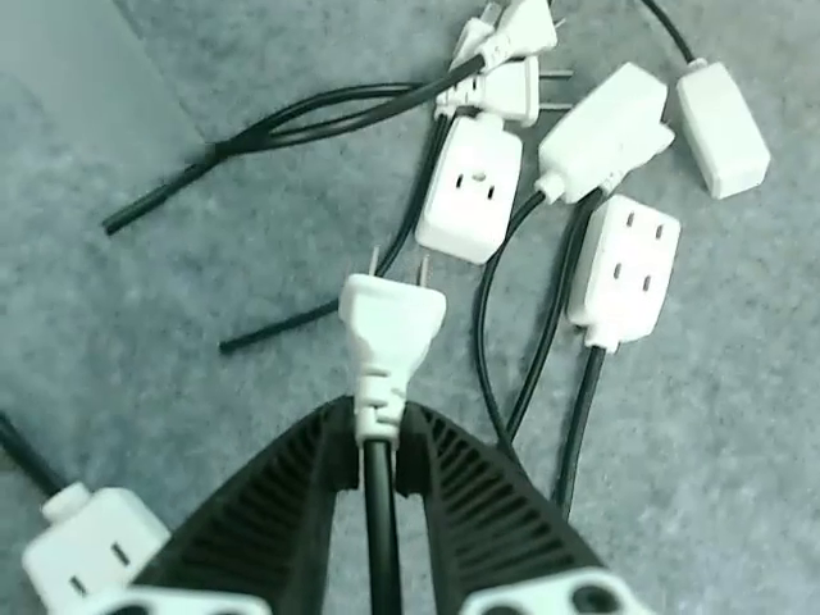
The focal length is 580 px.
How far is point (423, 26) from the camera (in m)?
0.243
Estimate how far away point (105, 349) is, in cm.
18.2
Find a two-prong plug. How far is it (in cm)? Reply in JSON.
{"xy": [391, 320], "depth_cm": 13.5}
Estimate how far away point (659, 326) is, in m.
0.224
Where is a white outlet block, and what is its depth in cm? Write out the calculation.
Position in the image: (469, 191)
Edges: (433, 173), (513, 199)
Size in pixels = √((513 - 433)² + (199 - 173)²) = 84 px
Physical size ≈ 3.0 cm
Distance from the camera = focal length × physical size / size in pixels = 580 × 3.0 / 84 = 20.7 cm
